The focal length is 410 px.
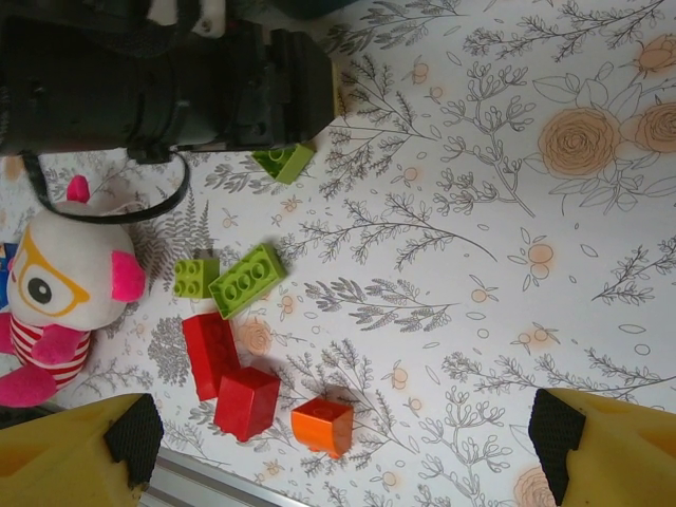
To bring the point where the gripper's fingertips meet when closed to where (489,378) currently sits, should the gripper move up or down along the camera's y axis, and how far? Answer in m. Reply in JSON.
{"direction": "down", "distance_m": 0.039}

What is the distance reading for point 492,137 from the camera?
0.820 feet

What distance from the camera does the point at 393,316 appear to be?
27.5 centimetres

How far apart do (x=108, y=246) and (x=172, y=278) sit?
5.9 centimetres

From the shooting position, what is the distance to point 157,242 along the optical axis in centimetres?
38.3

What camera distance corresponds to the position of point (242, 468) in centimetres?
32.8

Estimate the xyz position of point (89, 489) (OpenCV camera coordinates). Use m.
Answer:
(-0.043, 0.040, 0.069)

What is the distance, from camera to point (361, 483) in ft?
0.922

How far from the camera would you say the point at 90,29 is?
0.436 ft

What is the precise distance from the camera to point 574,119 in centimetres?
23.0

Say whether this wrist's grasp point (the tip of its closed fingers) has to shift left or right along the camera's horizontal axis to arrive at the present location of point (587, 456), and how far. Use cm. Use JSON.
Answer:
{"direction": "right", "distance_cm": 4.4}

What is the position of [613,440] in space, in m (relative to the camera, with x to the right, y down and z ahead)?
(0.045, 0.031, 0.068)

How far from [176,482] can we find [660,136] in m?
0.435

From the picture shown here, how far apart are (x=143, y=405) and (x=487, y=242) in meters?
0.212

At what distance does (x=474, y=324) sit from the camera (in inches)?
9.88

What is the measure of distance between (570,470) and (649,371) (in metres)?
0.174

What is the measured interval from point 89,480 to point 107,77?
142 millimetres

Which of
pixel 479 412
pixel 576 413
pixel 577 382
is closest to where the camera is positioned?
pixel 576 413

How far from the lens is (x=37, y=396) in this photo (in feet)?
1.213

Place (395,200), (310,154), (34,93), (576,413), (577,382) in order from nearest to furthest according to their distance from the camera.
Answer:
1. (576,413)
2. (34,93)
3. (577,382)
4. (395,200)
5. (310,154)

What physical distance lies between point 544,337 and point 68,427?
0.230 m

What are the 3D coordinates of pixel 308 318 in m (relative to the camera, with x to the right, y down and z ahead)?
(-0.024, 0.048, 0.305)

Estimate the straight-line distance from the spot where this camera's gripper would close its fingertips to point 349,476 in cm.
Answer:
22.7

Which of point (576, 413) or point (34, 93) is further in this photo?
point (34, 93)

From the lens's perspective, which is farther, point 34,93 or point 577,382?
point 577,382

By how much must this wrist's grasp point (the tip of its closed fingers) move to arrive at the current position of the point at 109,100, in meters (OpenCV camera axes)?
(-0.091, -0.094, 0.065)

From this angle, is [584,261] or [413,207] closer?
[584,261]
